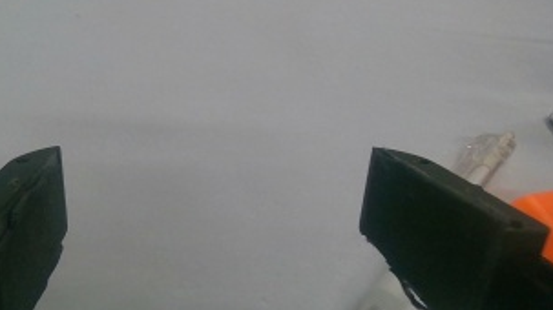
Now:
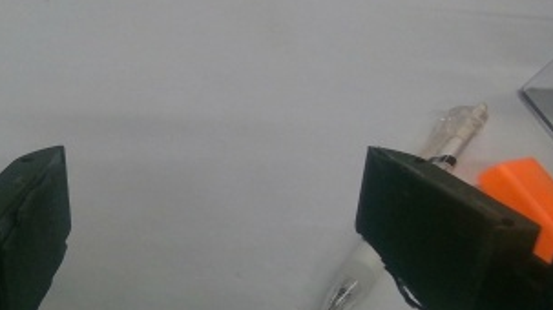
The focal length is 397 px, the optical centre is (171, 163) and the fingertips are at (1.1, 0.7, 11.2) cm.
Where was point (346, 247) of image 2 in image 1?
[370, 274]
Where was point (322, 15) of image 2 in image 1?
[344, 34]
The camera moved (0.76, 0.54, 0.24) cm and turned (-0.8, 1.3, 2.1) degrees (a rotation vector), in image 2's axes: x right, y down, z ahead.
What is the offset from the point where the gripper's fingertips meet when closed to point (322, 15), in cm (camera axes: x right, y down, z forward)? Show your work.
Same point in image 1: (344, 34)
Lens distortion: small
Without the rotation = (344, 34) rotated by (0.8, -1.3, -2.1) degrees = (329, 23)
Parallax in y = 23 − 15 = 8 px, too small to triangulate
Depth by eye ≈ 23.2 cm
Right of the camera = (x − centre x) × depth / focal length = (322 − 171) × 23.2 / 397 = 8.8 cm
Down from the camera = (y − centre y) × depth / focal length = (15 − 163) × 23.2 / 397 = -8.6 cm
Offset = (right, down, depth) − fingertips = (8.8, -8.6, 23.2) − (1.1, 0.7, 11.2) = (7.7, -9.3, 12.0) cm
Between the fingers? no
